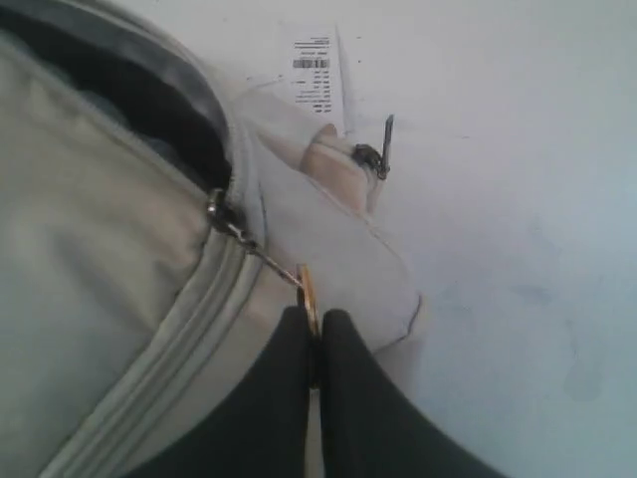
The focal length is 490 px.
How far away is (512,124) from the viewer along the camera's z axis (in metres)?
0.409

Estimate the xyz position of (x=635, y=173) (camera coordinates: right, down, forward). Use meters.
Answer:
(0.261, -0.036, 0.406)

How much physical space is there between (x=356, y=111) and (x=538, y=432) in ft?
0.894

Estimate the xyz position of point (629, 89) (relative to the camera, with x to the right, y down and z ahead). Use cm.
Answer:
(27.0, -11.1, 42.8)

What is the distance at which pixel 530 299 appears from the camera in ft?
1.218

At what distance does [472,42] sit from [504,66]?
34mm

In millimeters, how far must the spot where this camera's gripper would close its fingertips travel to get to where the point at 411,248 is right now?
264

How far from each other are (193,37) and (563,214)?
13.04 inches

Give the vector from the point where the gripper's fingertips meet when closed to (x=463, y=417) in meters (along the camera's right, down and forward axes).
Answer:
(0.102, 0.108, 0.225)

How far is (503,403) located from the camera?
35.0 cm

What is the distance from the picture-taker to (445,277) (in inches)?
14.58

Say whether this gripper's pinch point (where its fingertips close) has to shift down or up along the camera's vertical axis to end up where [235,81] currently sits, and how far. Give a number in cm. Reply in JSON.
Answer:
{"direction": "up", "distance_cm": 14.2}

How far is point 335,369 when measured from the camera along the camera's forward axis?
90 millimetres

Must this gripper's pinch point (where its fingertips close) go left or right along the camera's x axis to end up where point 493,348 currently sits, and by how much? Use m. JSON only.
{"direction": "right", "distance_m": 0.129}

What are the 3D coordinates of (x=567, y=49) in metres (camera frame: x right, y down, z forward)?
(0.219, -0.147, 0.433)

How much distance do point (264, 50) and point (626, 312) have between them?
0.350m

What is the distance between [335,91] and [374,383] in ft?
1.133

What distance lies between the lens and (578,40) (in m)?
0.437

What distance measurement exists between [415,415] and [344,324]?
0.032 meters

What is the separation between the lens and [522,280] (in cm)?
37.4

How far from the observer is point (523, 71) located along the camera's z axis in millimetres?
424

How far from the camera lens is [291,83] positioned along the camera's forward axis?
403 mm
